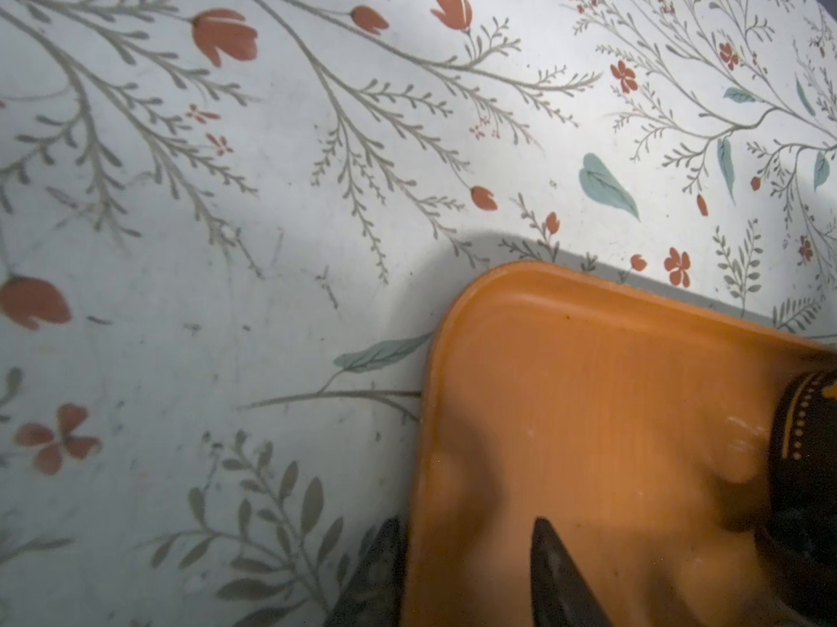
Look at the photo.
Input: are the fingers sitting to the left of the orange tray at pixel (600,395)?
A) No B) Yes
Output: B)
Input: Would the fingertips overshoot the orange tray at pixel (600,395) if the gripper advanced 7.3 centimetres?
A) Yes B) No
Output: A)
